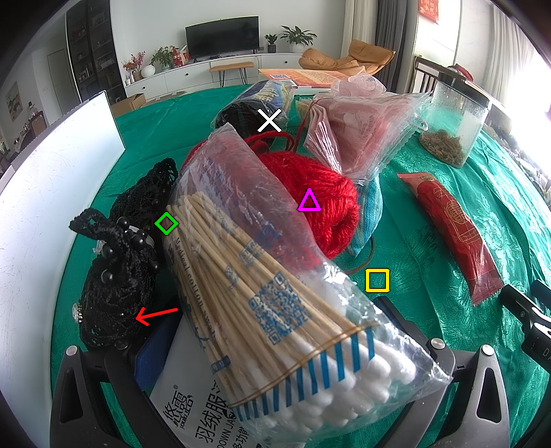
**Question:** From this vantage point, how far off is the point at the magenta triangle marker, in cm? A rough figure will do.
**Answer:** 8

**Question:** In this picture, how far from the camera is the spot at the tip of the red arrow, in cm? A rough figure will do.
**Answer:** 6

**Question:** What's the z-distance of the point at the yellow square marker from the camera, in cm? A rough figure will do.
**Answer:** 12

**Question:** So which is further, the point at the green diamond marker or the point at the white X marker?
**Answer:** point at the white X marker

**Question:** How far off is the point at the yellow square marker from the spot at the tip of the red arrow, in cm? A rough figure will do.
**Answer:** 13

